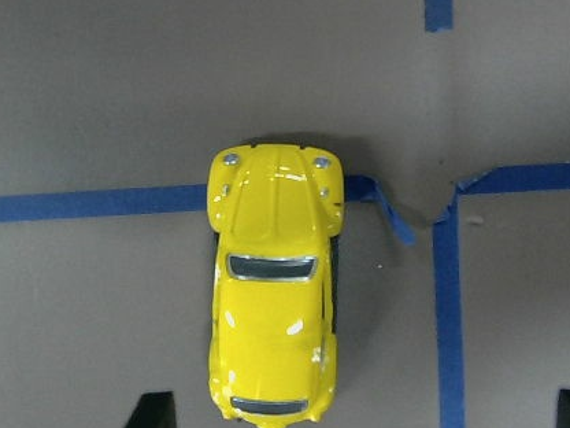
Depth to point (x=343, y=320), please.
251 millimeters
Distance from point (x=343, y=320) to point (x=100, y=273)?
96 millimeters
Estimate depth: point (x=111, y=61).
232 millimeters
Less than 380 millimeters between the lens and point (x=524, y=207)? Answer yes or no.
yes
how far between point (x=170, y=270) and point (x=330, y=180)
75 millimeters
